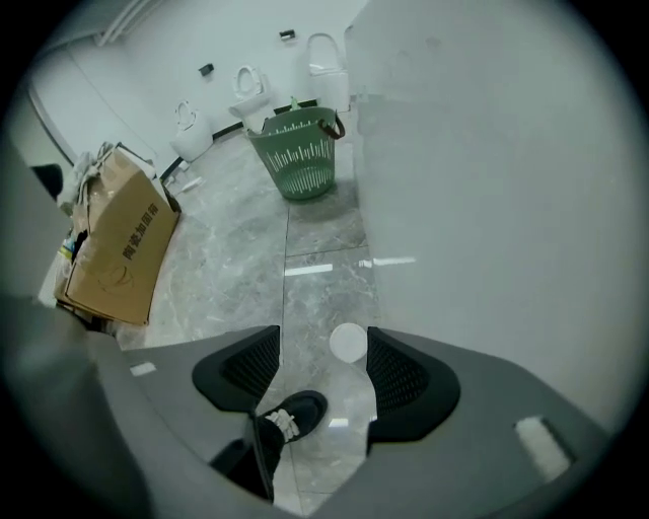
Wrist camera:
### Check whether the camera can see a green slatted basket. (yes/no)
yes

